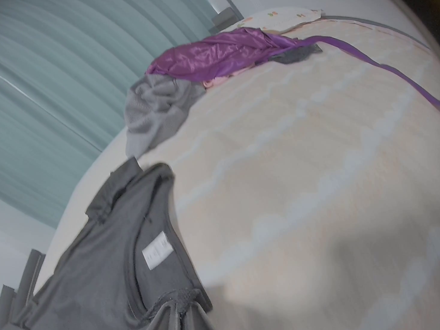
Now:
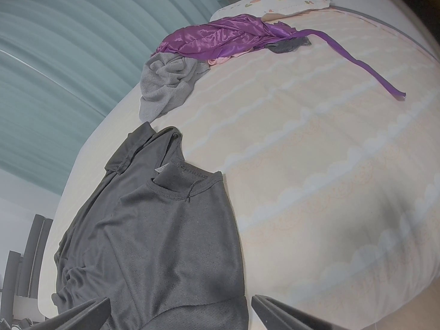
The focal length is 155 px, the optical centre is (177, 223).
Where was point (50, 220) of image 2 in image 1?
[44, 256]
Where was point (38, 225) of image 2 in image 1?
[34, 260]
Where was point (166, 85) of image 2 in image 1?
[153, 111]
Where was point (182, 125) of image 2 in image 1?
[175, 161]
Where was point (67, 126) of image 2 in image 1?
[64, 161]
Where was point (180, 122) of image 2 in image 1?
[172, 157]
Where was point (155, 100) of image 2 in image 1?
[141, 131]
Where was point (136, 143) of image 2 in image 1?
[118, 185]
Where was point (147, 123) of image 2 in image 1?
[133, 159]
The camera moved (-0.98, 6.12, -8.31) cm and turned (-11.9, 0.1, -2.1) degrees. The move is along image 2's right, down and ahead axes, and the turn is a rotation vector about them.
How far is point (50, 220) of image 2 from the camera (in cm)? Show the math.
In image 1: (44, 256)
Lens distortion: too large to triangulate
Depth by eye ~ 202.5 cm
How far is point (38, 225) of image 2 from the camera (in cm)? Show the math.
In image 1: (34, 260)
Lens distortion: too large to triangulate
Depth by eye ~ 185.8 cm
